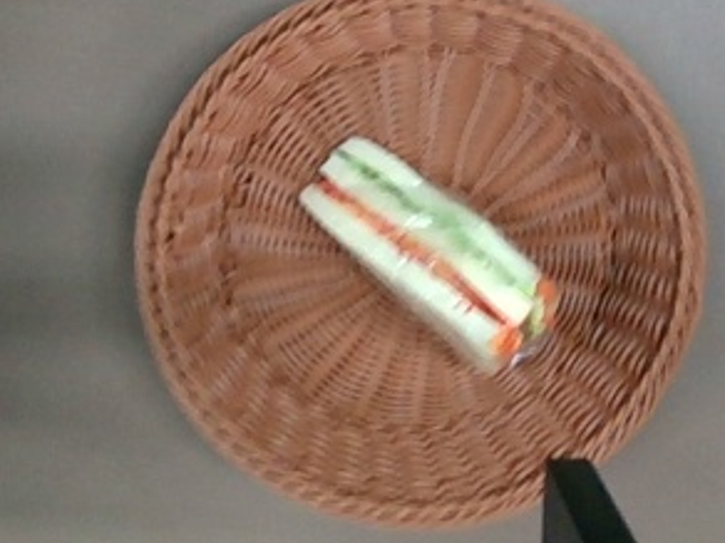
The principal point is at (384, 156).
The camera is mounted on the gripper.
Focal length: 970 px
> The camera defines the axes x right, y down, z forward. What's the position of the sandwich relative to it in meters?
(0.021, 0.047, 0.452)
